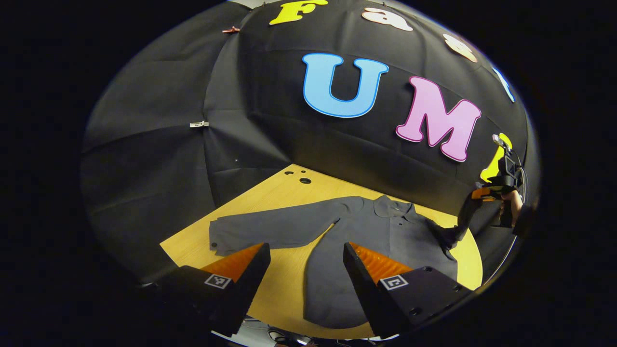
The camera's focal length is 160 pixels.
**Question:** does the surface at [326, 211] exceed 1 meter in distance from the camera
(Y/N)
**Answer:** N.

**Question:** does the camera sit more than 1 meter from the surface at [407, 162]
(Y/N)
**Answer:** N.

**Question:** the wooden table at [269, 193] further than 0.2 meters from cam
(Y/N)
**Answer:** Y.

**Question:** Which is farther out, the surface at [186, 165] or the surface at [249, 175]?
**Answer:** That's the surface at [249, 175].

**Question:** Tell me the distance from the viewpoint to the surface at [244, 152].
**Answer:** Roughly 0.751 meters.

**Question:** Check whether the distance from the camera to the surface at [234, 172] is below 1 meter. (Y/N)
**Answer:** Y.

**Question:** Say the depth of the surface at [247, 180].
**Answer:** The surface at [247, 180] sits about 0.819 meters away.

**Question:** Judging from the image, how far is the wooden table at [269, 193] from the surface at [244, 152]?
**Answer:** Around 0.349 meters.

